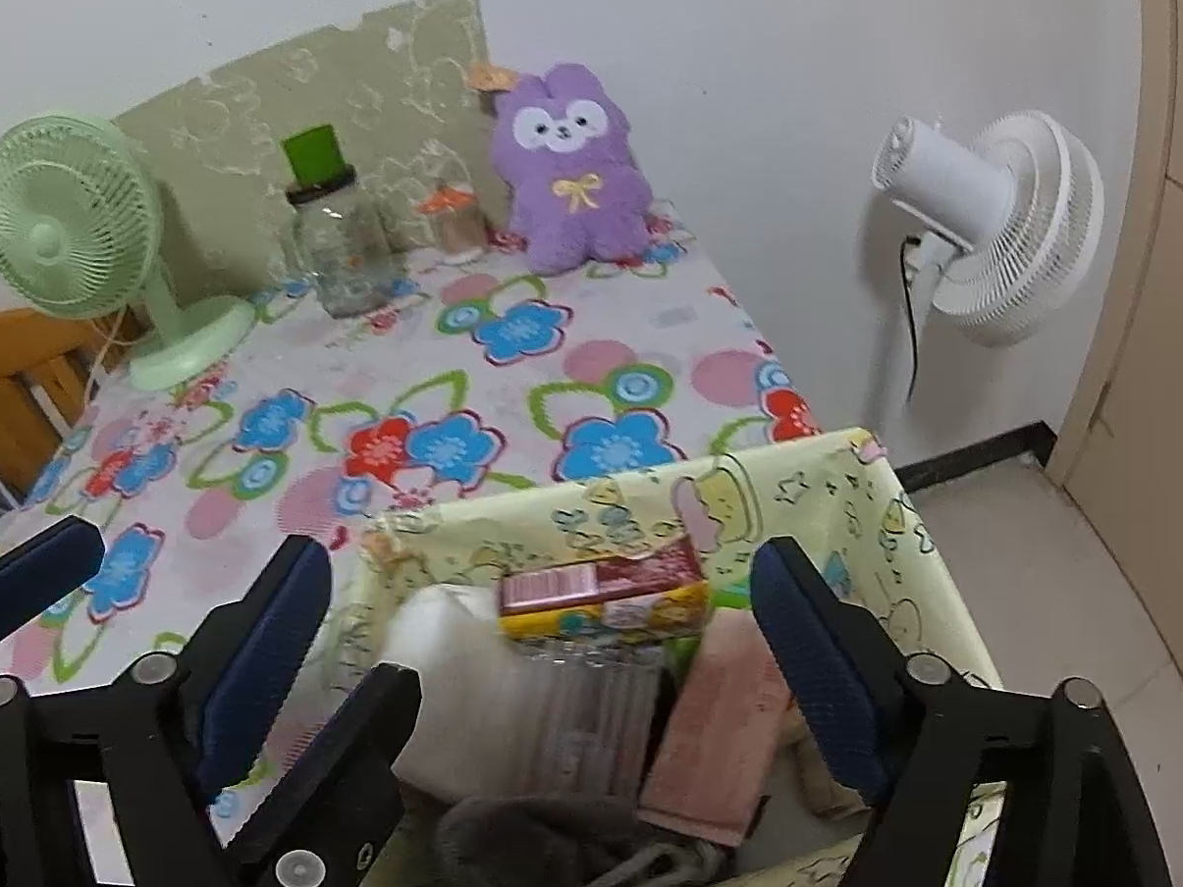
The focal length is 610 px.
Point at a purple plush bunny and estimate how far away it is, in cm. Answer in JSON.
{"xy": [563, 154], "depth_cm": 53.3}
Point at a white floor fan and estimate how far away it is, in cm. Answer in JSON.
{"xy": [1010, 207], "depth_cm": 48.1}
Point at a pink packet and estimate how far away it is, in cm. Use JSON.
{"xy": [721, 739], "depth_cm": 17.3}
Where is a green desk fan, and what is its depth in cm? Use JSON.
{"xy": [66, 203], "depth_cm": 39.4}
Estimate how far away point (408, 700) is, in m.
0.097
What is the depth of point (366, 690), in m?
0.090
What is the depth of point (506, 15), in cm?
55.1
